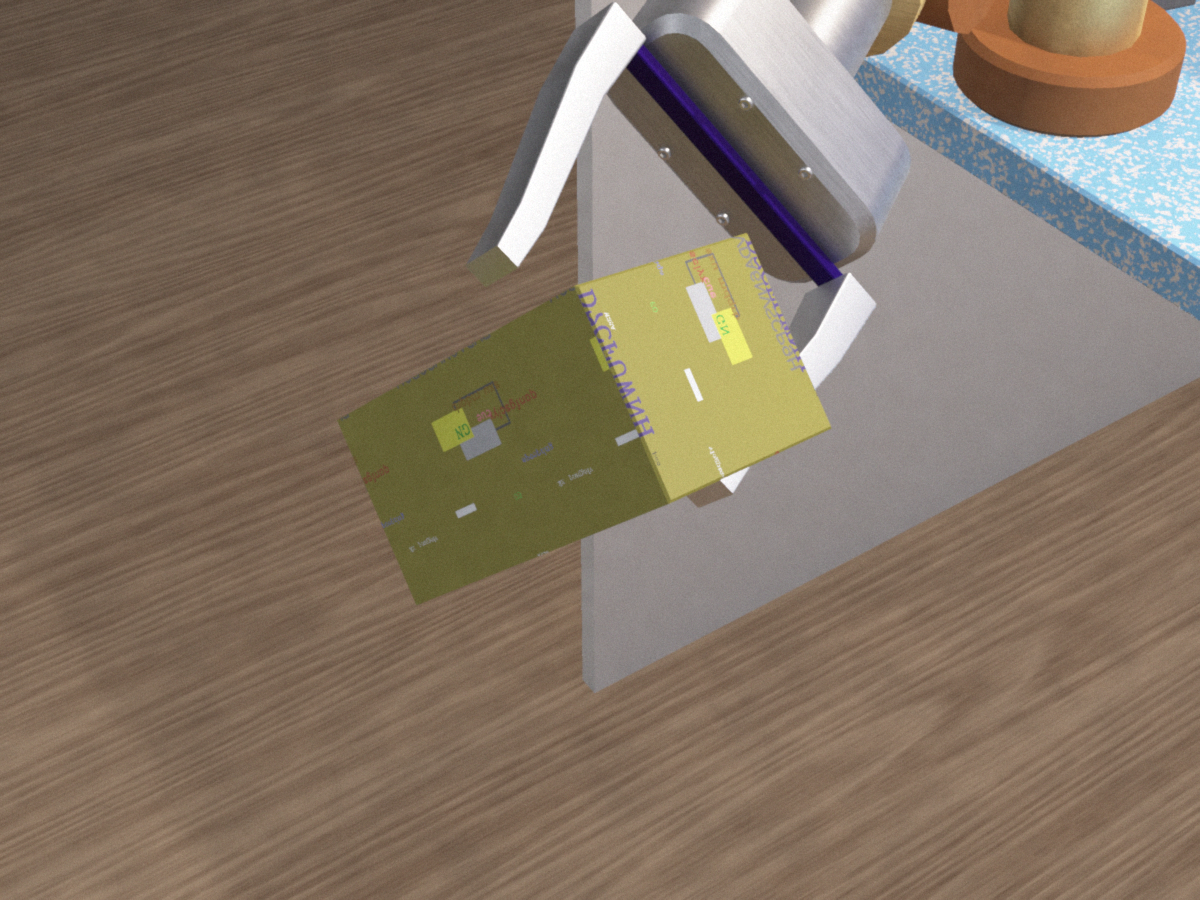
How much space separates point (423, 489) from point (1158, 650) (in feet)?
4.18

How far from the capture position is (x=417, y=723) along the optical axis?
1601 millimetres

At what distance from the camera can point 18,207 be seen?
87.99 inches

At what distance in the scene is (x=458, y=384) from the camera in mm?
527

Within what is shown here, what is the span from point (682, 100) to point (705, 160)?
1.15 inches

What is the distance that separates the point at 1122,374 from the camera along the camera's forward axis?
6.134 feet

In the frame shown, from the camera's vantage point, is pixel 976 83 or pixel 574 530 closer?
pixel 574 530

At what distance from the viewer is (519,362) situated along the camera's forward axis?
0.51m

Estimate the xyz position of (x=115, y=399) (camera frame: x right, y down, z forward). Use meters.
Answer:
(-0.537, -0.056, 1.948)

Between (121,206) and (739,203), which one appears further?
(121,206)

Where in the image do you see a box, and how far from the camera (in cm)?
(583, 416), 49.5 cm

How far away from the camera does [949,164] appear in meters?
1.49

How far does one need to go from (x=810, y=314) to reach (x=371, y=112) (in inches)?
72.89

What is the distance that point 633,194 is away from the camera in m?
1.29

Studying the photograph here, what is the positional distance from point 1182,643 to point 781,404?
4.164ft

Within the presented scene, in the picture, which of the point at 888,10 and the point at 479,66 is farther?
the point at 479,66

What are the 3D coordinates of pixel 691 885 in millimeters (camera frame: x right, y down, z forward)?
(77, 364, 1470)

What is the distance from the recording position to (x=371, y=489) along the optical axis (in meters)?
0.57
